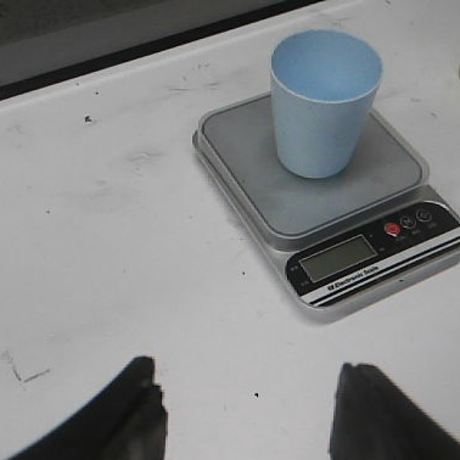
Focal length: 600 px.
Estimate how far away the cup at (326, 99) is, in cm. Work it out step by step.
Actual size: about 10.1 cm
Edges: (326, 29), (326, 177)
Size in the image = 177 - 29 = 148 px
Depth = focal length * actual size / size in the image = 600 * 10.1 / 148 = 40.9 cm
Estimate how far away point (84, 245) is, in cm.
45.3
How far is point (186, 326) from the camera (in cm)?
41.4
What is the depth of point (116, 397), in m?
0.099
